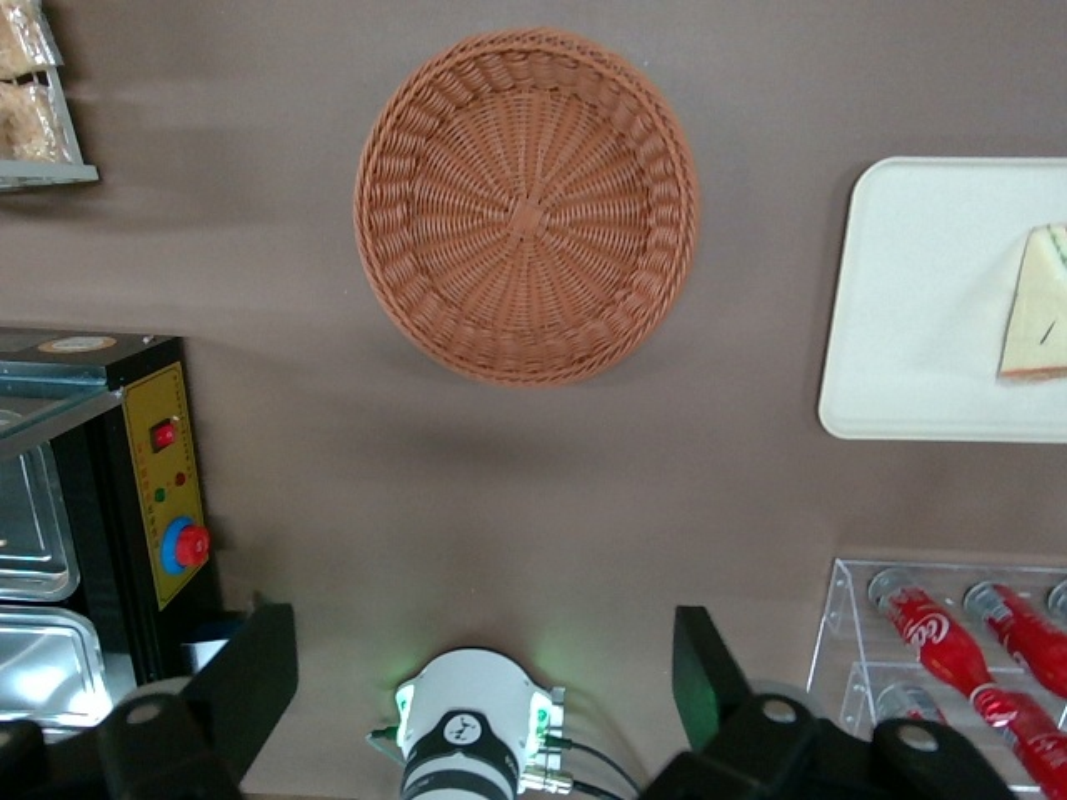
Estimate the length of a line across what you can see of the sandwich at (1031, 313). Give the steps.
Real size ≈ 14.5 cm
Edges: (1031, 230), (1031, 380)
Size in pixels = 380 - 230 = 150 px
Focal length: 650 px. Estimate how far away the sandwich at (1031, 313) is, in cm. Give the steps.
Distance = focal length · real size / size in pixels = 650 · 14.5 / 150 = 62.8 cm
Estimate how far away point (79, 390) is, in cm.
53.6
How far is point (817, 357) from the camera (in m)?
0.635
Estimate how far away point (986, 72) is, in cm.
54.9
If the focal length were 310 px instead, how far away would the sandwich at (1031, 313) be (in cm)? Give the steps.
Distance = focal length · real size / size in pixels = 310 · 14.5 / 150 = 30.0 cm
